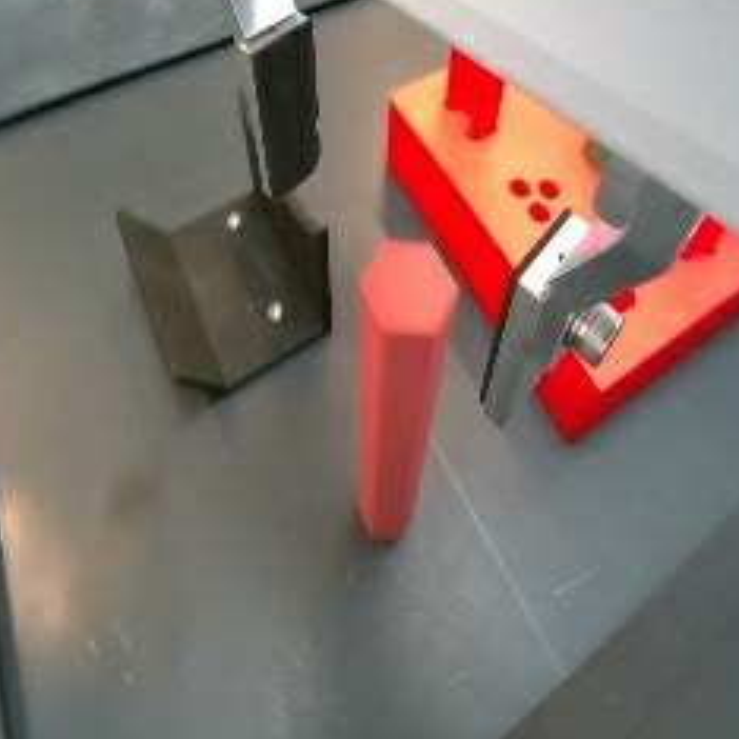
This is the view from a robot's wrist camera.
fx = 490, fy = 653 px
The spot at 26,516 closer than 70 centimetres to the lens? yep
Distance of the spot at 642,478 from the lens (centimeters)? Tell me briefly. The depth is 30.2 centimetres.
Estimate the distance that separates the spot at 367,121 and the spot at 690,513. Answer in centimeters. Tell me briefly. Approximately 33.3 centimetres.
distance from camera to the spot at 371,633 (centimeters)? Tell me briefly. Roughly 26.1 centimetres from the viewpoint.
What depth would a depth sensor at the camera report for the spot at 235,601 (centimeters)? Tell me briefly. 26.6 centimetres.
How far from the camera would you say the spot at 244,206 is (centimeters)? Tell me briefly. That's 37.9 centimetres.
For this image, determine the depth of the spot at 690,513. Answer in centimeters. Tell me briefly. That's 29.3 centimetres.
Estimate the real-world distance between the spot at 371,633 and the spot at 244,206. Answer in centimeters. Tell me briefly. Best guess: 25.1 centimetres.
